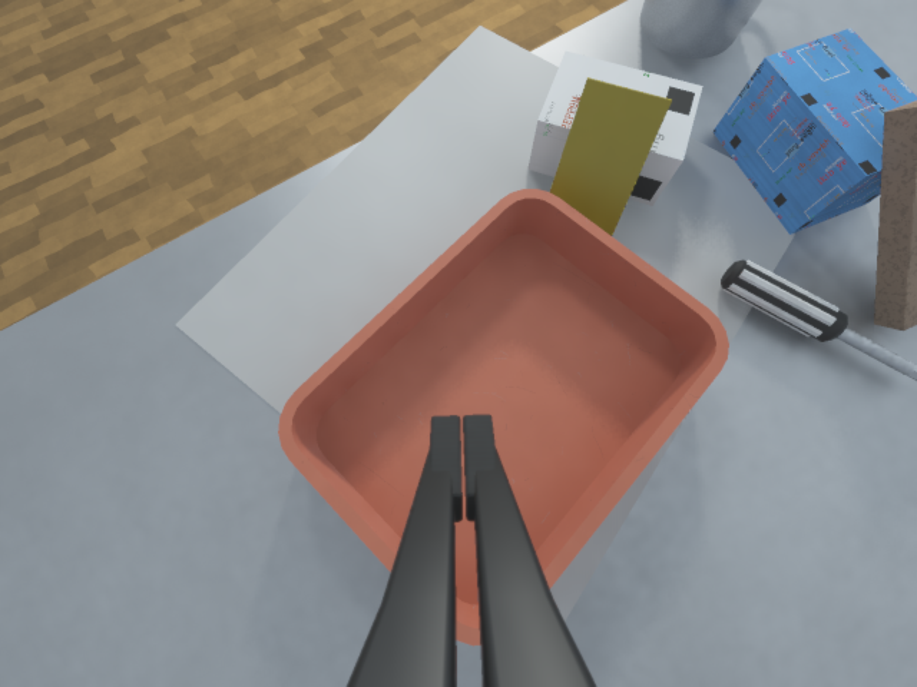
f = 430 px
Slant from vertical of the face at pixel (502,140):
90 deg
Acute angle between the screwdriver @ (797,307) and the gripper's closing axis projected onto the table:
36 deg
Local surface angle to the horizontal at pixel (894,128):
90 deg
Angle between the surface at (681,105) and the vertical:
90 deg
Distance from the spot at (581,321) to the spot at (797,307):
14.2 cm
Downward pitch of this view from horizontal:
72 deg
